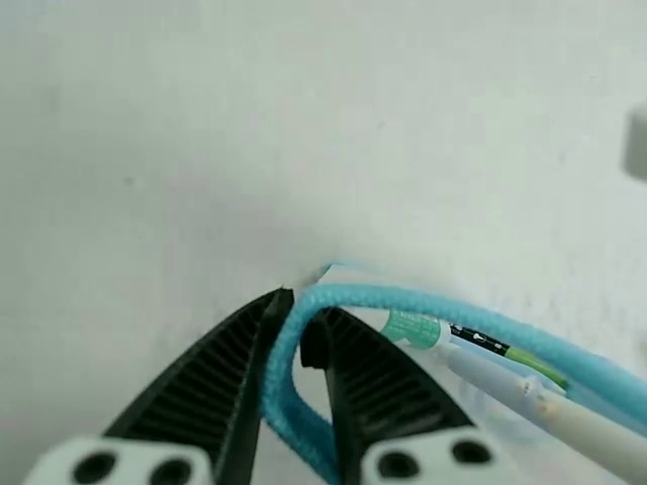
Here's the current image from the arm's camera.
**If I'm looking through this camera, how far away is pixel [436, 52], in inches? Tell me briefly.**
Pixel [436, 52] lies at roughly 10.6 inches from the camera.

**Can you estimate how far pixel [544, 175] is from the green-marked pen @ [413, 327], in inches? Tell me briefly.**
A straight line from the green-marked pen @ [413, 327] to pixel [544, 175] would be 4.9 inches long.

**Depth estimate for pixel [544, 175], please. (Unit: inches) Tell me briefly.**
Pixel [544, 175] has a depth from the camera of 10.9 inches.

